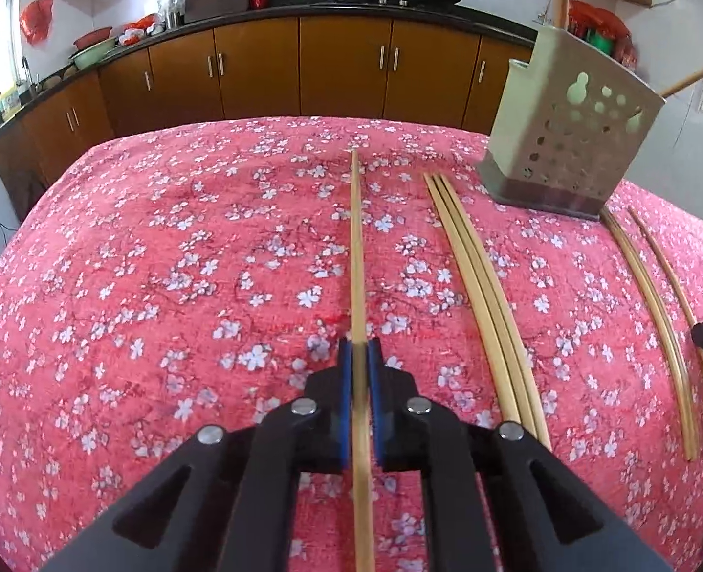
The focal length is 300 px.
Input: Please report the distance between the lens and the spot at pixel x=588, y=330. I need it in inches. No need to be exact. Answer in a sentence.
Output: Its depth is about 5 inches.
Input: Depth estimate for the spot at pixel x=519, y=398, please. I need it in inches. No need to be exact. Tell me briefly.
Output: About 4 inches from the camera.
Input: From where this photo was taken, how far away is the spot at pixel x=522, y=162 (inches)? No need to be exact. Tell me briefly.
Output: About 7 inches.
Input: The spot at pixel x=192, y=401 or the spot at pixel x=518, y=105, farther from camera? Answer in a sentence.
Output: The spot at pixel x=518, y=105 is further away.
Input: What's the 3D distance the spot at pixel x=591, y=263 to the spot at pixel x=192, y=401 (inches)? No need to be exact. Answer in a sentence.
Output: It comes to 10 inches.
